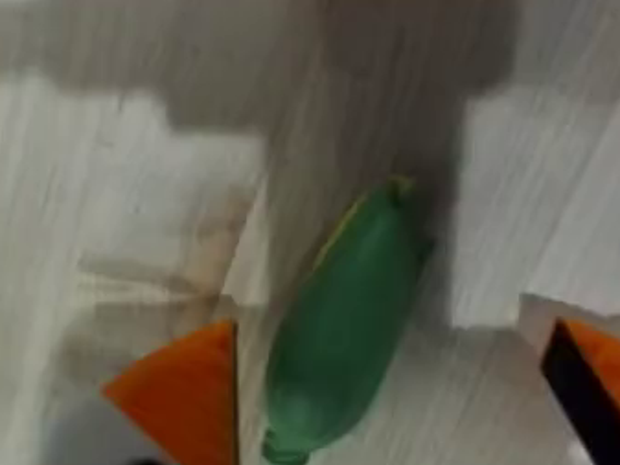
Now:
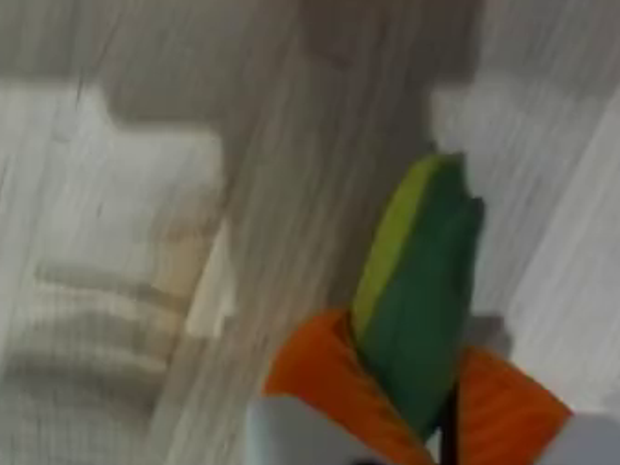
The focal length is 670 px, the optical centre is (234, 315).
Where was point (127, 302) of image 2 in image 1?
[160, 291]
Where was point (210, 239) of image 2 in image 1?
[237, 234]
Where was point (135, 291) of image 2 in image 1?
[167, 281]
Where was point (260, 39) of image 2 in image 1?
[283, 52]
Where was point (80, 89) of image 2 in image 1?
[122, 98]
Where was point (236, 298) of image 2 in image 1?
[261, 287]
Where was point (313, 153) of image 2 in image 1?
[333, 155]
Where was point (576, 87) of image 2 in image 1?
[583, 92]
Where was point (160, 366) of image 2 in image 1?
hidden
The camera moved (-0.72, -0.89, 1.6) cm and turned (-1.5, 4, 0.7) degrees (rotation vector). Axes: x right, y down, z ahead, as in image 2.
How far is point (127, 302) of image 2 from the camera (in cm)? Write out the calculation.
Match in image 1: (160, 291)
Lens distortion: small
Corrected for the turn = (160, 291) rotated by (1.5, -4, -0.7) degrees = (112, 274)
Parallax in y = 274 − 302 = -28 px
Pixels from centre = 274 − 315 = -41 px
Depth = (focal length × move down − pixels from centre × move ahead) ÷ parallax = (670 × (-0.89) − (-41) × 1.6) ÷ (-28) = (-596.3 − (-65.6)) ÷ (-28) = -530.7 ÷ (-28) = 19.0 cm
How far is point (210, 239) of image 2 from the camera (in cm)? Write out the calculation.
Match in image 1: (237, 234)
Lens distortion: small
Corrected for the turn = (237, 234) rotated by (1.5, -4, -0.7) degrees = (189, 216)
Parallax in y = 216 − 239 = -23 px
Pixels from centre = 216 − 315 = -99 px
Depth = (focal length × move down − pixels from centre × move ahead) ÷ parallax = (670 × (-0.89) − (-99) × 1.6) ÷ (-23) = (-596.3 − (-158.4)) ÷ (-23) = -437.9 ÷ (-23) = 19.0 cm
